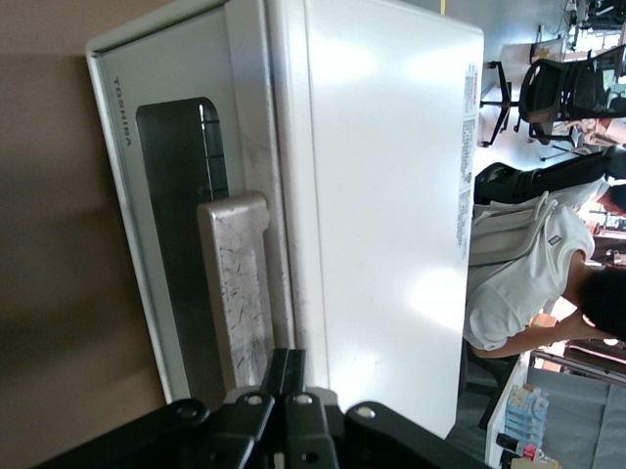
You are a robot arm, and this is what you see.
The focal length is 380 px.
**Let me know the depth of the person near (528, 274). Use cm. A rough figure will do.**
107 cm

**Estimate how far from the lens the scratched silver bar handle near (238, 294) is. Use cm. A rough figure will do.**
16 cm

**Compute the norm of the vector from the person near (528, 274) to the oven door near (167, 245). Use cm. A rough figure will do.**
108 cm

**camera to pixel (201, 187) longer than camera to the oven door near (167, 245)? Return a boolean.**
false

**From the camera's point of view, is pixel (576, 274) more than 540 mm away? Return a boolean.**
true

